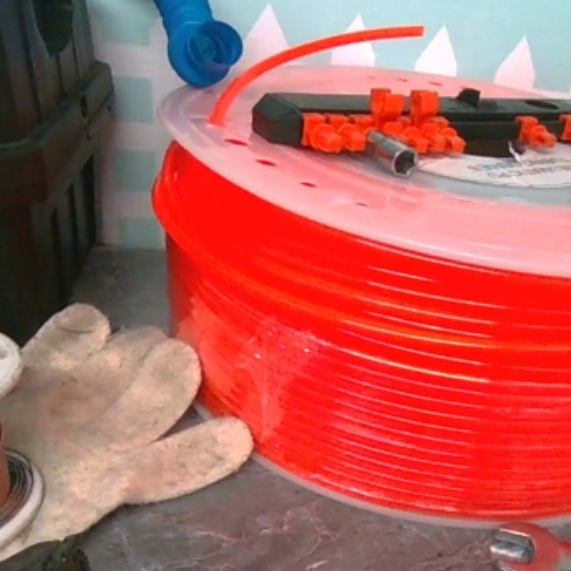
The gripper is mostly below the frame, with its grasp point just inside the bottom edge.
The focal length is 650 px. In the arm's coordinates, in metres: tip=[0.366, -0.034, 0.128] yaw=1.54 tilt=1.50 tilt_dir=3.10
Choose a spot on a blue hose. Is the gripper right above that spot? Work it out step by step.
Blue hose: at (204, 45)
Spot straight below the gripper: below the image
Error right in the image ≈ -0.092 m
Error up in the image ≈ 0.273 m
Image right, in the arm's axes = (cos(yaw), sin(yaw)) = (cos(1.54), sin(1.54)) = (0.031, 1.000)
Image up, in the arm's axes = (-sin(yaw), cos(yaw)) = (-1.000, 0.031)
Move = error right × image right + error up × image up = -0.092 × (0.031, 1.000) + 0.273 × (-1.000, 0.031) = (-0.276, -0.084) m
New position = tip + move = (0.366, -0.034) + (-0.276, -0.084) = (0.090, -0.118) m
Length of the move = √((-0.276)² + (-0.084)²) = 0.288 m
Lined up (within 0.02 m)? 0.288 ≥ 0.02, so no
